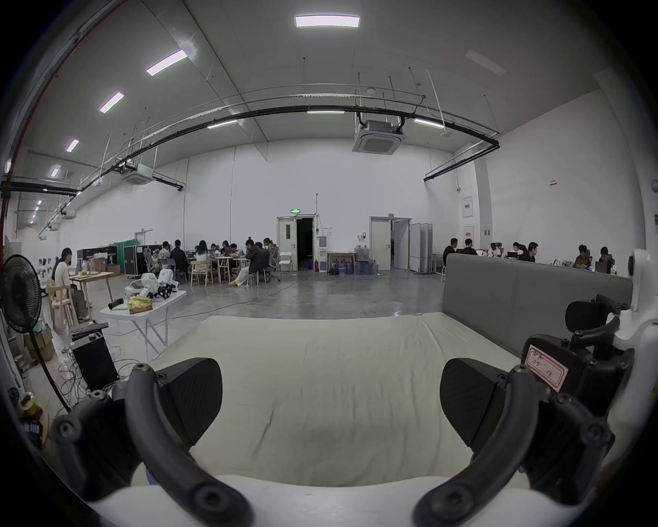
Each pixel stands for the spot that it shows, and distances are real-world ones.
Distance from point column 428, row 400 to point column 421, row 130?

Approximately 7.86 m.

Hey, which is nearer the camera, point column 414, row 154 or point column 421, row 130?

Should be point column 421, row 130.

Estimate depth: point column 499, row 276.

0.84 m from the camera.

distance from camera to point column 264, row 109?

Approximately 2.83 m.

What is the distance between point column 264, row 109 and point column 318, row 176, measured point to point?

Approximately 4.07 m.

Give me the range from the camera to point column 428, row 400.

Roughly 0.56 m from the viewpoint.

dist point column 275, row 179 to point column 414, row 154?

Around 5.73 m, point to point.

